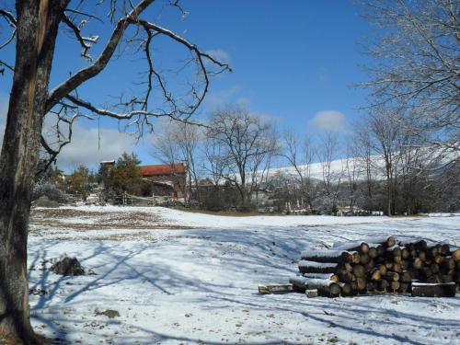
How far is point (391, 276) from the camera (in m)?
9.555
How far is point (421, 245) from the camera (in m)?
9.961
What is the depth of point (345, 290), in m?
8.938
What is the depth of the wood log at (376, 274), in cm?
946.1
